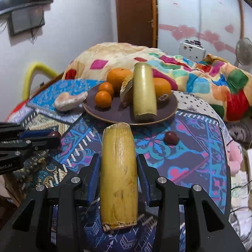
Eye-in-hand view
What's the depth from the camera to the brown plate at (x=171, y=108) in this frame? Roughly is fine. Looks like 21 cm.
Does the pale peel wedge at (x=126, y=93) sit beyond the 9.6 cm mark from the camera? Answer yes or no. yes
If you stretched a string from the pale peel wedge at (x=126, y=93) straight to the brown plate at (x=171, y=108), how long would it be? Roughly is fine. About 9 cm, straight-line.
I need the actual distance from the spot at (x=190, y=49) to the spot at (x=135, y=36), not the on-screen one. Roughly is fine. roughly 143 cm
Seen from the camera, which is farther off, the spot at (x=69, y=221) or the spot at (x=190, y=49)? The spot at (x=190, y=49).
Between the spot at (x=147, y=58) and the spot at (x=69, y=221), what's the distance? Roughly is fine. Somewhere around 78 cm.
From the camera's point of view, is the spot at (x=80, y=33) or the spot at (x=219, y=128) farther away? The spot at (x=80, y=33) is more distant.
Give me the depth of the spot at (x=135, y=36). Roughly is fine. Roughly 206 cm.
